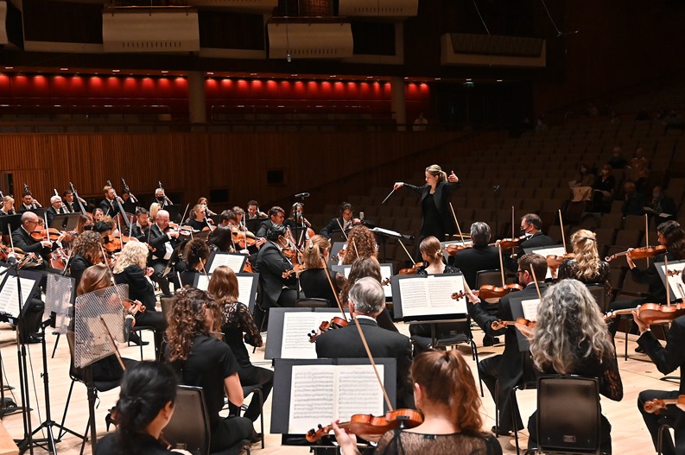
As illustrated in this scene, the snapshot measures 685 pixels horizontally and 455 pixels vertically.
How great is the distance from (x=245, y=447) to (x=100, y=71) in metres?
15.2

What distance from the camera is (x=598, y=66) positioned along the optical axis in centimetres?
2247

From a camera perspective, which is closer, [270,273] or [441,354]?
[441,354]

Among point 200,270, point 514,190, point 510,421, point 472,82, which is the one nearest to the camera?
point 510,421

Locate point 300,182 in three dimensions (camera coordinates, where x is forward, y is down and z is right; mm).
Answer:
(18747, -1120, -1055)

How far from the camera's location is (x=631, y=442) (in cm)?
520

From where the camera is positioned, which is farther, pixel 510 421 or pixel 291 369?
pixel 510 421

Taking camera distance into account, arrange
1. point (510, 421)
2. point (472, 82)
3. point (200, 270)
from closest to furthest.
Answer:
point (510, 421)
point (200, 270)
point (472, 82)

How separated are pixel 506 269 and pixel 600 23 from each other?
52.7 feet

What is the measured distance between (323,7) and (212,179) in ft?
20.0

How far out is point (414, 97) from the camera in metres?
23.0

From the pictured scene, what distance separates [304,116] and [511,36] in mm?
6298

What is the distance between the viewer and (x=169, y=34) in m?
16.9

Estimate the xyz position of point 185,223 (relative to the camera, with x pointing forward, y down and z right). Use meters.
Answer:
(12.03, -0.07, -2.51)

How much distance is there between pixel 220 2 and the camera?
57.8 ft

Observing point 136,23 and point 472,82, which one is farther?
point 472,82

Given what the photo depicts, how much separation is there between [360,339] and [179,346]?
38.4 inches

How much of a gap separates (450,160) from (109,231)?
11631 millimetres

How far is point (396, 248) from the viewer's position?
1180 centimetres

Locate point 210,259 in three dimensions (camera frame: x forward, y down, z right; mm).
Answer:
(7386, 314, -1298)

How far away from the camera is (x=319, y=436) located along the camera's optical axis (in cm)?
317

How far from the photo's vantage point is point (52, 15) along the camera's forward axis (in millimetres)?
16500

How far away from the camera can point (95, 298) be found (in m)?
4.56
